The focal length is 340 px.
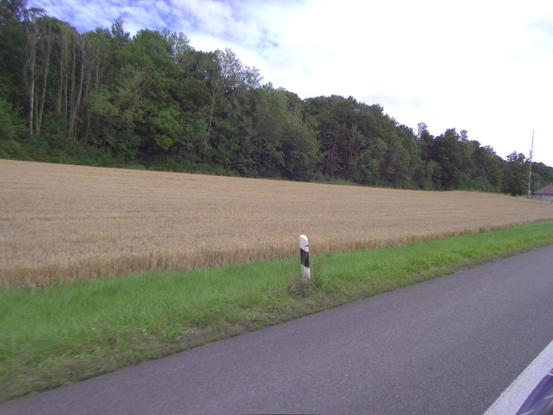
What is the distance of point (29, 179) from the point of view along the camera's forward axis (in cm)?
2540

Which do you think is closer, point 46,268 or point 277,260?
point 46,268

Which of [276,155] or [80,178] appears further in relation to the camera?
[276,155]

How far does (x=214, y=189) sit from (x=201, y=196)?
27.2 feet

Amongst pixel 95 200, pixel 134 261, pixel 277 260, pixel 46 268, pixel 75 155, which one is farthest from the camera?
pixel 75 155

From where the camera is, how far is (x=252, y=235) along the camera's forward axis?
1378 centimetres

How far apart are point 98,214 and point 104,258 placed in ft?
22.6

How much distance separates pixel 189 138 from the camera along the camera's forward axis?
63.0 meters

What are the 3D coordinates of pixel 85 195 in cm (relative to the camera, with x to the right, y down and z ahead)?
(-1108, -66, 2010)

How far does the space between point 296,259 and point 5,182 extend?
2189 cm

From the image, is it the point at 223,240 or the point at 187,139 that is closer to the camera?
the point at 223,240

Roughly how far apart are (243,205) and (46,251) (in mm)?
15575

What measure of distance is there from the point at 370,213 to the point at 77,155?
4551 centimetres

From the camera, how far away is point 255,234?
14038 millimetres

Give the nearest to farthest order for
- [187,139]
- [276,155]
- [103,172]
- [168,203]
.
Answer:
[168,203], [103,172], [187,139], [276,155]

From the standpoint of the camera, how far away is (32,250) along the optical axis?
8.96m

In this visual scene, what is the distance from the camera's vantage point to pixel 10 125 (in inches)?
1805

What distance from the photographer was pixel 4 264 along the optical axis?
7722 mm

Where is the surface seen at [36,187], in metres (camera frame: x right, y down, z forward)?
(-15.05, -1.22, 21.81)

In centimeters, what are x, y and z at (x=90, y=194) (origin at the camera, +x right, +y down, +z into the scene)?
(-1116, -74, 2075)

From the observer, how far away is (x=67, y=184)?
985 inches

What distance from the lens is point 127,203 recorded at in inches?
743

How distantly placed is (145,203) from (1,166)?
2352 centimetres
